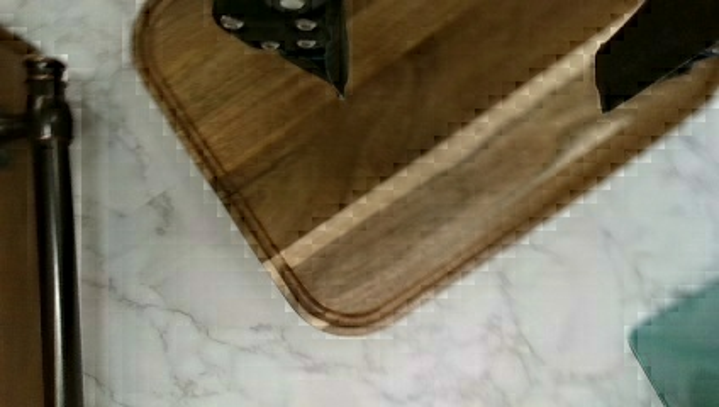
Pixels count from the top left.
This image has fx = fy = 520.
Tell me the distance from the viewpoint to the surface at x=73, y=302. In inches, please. roughly 12.9 in
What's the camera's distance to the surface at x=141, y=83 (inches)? roughly 16.5 in
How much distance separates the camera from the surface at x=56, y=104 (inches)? roughly 13.4 in
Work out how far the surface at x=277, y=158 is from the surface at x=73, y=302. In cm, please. roughly 16.4 cm
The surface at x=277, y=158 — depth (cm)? roughly 39.7 cm
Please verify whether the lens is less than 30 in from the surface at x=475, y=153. yes
